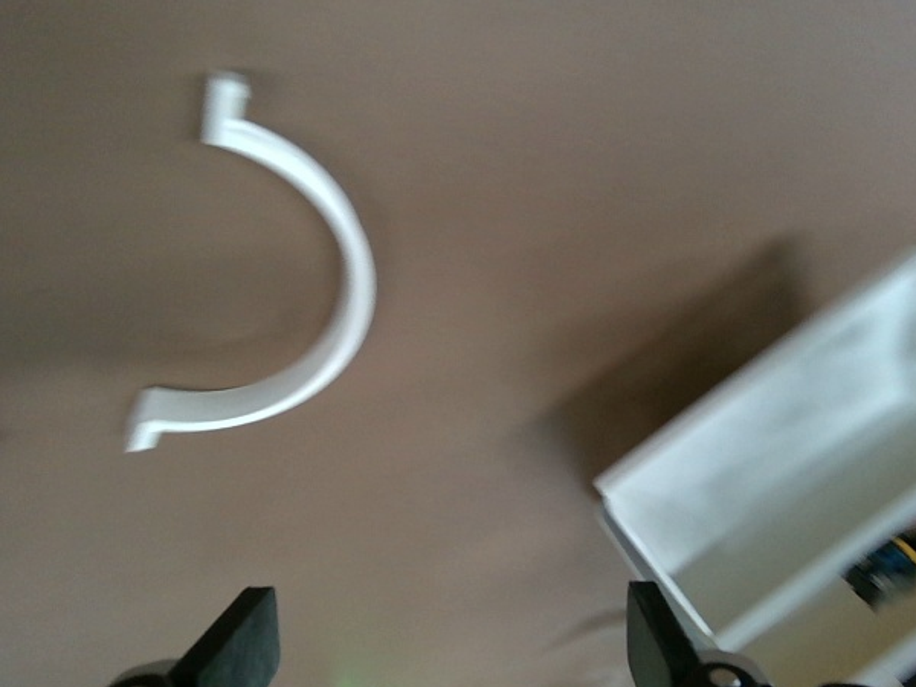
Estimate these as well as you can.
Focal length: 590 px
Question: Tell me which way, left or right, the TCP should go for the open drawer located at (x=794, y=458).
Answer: Right.

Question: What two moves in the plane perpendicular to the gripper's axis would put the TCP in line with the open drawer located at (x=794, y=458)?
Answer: Right by 0.252 m; down by 0.034 m.

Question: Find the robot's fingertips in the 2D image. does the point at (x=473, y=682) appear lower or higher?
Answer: Lower.

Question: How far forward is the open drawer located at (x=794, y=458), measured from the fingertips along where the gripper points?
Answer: Approx. 0.307 m.

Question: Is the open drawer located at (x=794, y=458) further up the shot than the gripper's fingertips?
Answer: Yes.

